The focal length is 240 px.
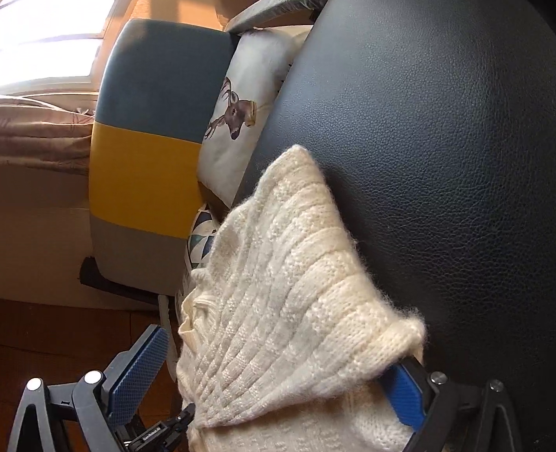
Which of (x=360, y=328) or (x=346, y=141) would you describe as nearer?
(x=360, y=328)

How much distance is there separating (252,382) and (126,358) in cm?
12.3

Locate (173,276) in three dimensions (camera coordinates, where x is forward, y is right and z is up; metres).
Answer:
(0.982, -0.464, -0.215)

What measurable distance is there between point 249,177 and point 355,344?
21.3 centimetres

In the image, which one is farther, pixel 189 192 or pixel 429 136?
pixel 189 192

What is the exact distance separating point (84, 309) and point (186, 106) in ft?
4.942

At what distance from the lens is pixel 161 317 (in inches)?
37.62

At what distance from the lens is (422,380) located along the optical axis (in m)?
0.060

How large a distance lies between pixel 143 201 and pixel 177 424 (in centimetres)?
71.6

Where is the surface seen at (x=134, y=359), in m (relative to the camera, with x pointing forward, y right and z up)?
(0.070, -0.054, -0.049)

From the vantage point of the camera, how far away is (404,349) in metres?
0.071

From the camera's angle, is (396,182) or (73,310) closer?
(396,182)

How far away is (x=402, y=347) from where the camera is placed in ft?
0.233

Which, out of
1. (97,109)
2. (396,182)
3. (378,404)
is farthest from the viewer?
(97,109)

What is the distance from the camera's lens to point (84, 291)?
1139 mm

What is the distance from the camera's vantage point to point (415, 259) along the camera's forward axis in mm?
98

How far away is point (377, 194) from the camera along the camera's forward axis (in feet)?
0.398

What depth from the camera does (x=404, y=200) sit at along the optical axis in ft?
0.350

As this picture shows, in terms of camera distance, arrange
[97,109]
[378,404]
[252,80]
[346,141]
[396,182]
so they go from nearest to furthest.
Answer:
[378,404] → [396,182] → [346,141] → [252,80] → [97,109]

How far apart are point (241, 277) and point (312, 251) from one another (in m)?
0.099

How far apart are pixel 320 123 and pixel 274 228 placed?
8.9 centimetres

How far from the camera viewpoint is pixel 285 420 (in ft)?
0.430

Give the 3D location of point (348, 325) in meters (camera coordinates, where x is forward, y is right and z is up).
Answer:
(0.087, 0.028, -0.039)
